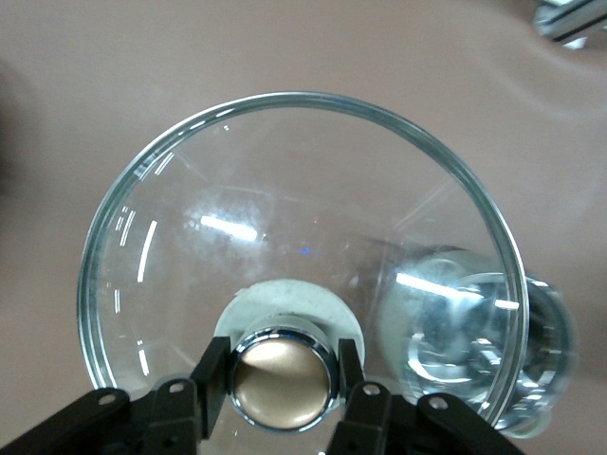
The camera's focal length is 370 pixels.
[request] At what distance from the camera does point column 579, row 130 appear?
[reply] 22.8 inches
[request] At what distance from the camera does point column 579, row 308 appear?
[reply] 24.8 inches
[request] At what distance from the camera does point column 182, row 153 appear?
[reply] 8.2 inches
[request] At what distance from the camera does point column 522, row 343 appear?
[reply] 7.0 inches
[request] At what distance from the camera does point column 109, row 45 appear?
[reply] 21.1 inches
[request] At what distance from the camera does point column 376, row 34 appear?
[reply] 21.5 inches
